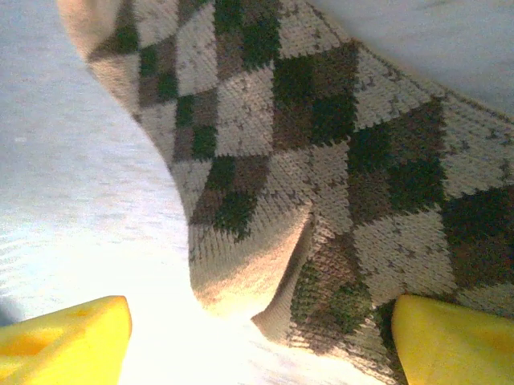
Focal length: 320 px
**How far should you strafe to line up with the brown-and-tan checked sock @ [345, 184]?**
Right by 2.3 centimeters.

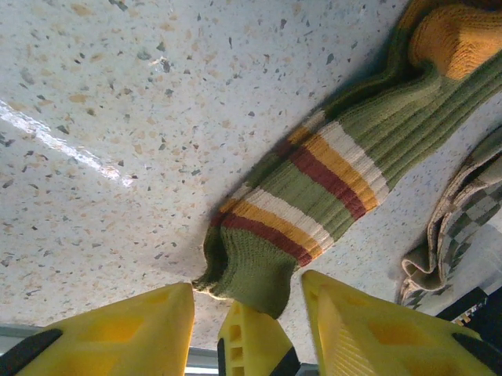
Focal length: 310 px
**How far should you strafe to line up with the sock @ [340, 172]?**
Right by 4.3 centimeters.

